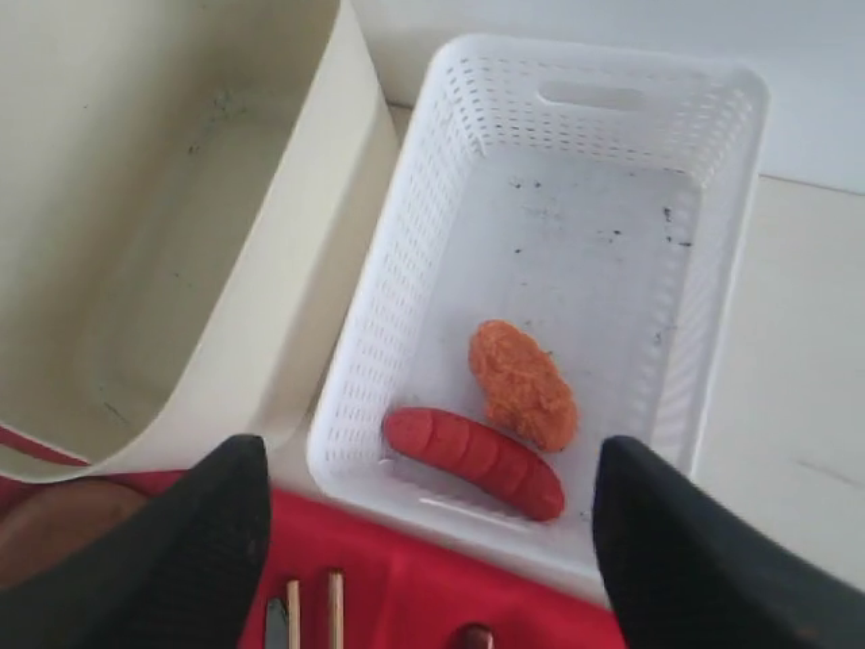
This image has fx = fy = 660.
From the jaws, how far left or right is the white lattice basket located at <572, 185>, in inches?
right: 3.1 in
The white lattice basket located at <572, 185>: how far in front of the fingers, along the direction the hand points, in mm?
260 mm
